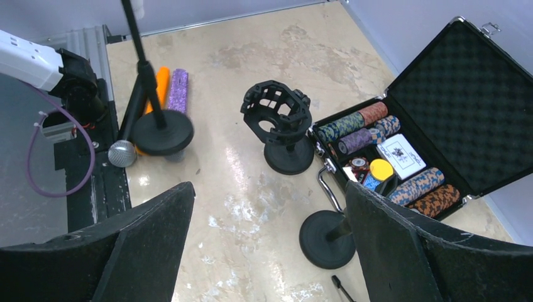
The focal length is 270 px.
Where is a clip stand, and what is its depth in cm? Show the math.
Location: (291, 141)
Edge pixels: (252, 129), (309, 125)
Span in pixels = √((309 − 252)² + (129 − 125)²) = 57 px
Actual span ≈ 8.6 cm
Depth = focal length × actual span / span in pixels = 270 × 8.6 / 57 = 40.7 cm
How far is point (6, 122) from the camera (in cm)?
58.7
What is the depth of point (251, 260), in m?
0.503
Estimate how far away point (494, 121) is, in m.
0.500
